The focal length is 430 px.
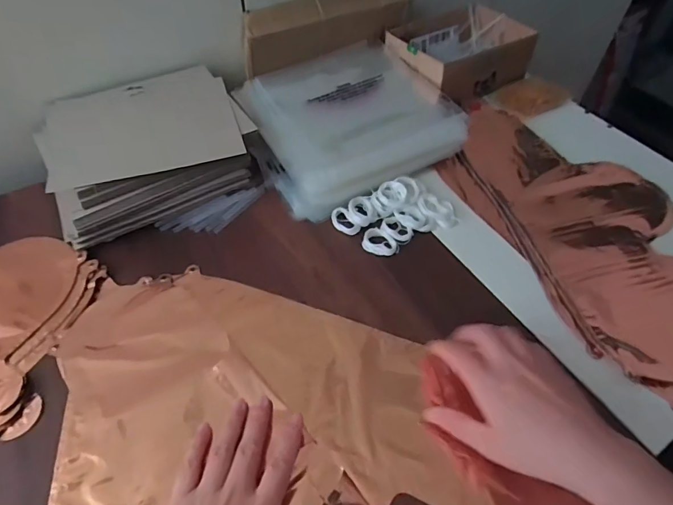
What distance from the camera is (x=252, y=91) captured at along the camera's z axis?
1.825ft

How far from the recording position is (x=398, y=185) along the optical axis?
1.604 feet

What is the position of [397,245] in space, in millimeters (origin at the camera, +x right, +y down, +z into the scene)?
(65, -8, 455)

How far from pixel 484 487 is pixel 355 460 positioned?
0.322 ft

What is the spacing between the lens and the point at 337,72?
58.3 cm

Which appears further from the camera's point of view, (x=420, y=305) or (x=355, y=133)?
(x=355, y=133)

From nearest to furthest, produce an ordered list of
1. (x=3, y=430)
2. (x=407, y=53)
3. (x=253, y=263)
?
1. (x=3, y=430)
2. (x=253, y=263)
3. (x=407, y=53)

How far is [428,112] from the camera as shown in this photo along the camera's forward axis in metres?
0.549

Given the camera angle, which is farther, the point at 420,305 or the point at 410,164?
the point at 410,164

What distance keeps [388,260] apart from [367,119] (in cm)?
19.5

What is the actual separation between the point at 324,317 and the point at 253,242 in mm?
122

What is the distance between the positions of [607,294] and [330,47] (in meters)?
0.470

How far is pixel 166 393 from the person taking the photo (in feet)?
1.166

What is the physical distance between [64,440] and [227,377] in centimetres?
13.0

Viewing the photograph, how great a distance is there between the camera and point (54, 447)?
330 millimetres

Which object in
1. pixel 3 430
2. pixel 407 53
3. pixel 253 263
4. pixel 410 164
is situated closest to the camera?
pixel 3 430

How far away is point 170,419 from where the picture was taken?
1.123ft

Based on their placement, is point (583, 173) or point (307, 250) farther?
point (583, 173)

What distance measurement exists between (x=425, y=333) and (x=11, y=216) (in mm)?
462

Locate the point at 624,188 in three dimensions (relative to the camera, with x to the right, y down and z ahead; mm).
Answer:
(348, -77, 517)

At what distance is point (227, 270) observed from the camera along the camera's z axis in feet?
1.435

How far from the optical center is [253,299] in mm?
415

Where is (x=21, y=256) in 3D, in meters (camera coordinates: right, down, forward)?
(-0.321, 0.004, 0.437)
